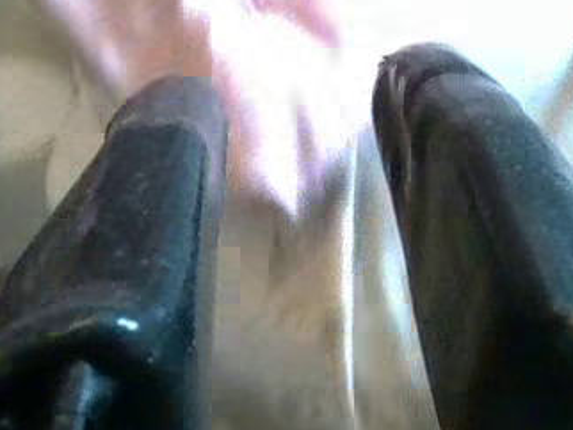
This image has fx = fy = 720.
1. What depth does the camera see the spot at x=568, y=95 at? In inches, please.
About 7.0 in
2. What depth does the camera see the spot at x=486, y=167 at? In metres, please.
About 0.066 m
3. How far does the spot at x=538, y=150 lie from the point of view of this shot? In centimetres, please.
About 6.8 cm
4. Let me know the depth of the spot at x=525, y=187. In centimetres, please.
About 6.3 cm
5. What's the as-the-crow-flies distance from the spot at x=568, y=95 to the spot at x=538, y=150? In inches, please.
About 4.9 in
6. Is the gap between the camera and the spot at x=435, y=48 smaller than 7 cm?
No
